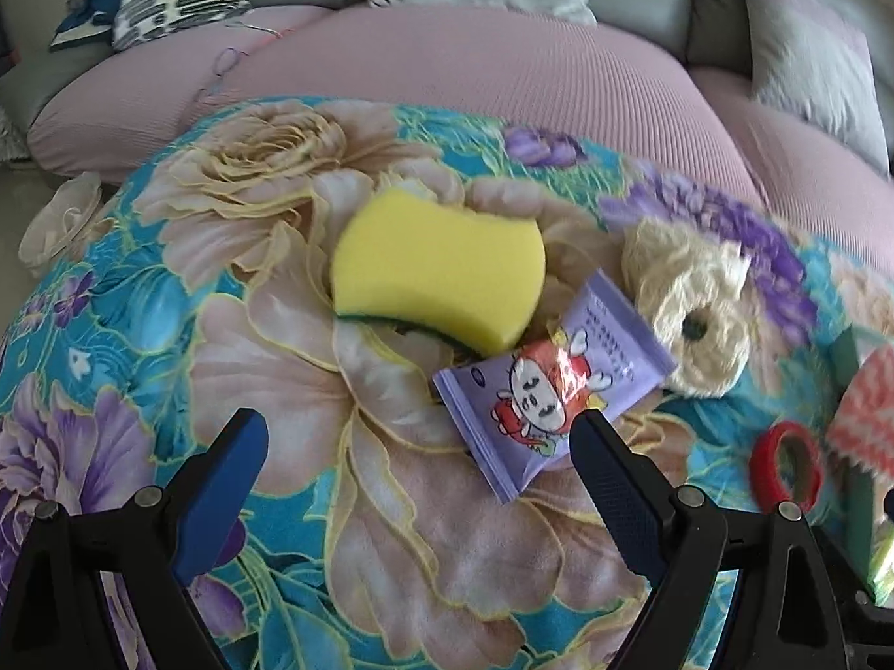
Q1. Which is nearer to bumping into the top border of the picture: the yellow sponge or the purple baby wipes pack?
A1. the yellow sponge

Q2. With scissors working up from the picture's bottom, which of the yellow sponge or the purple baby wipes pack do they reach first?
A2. the purple baby wipes pack

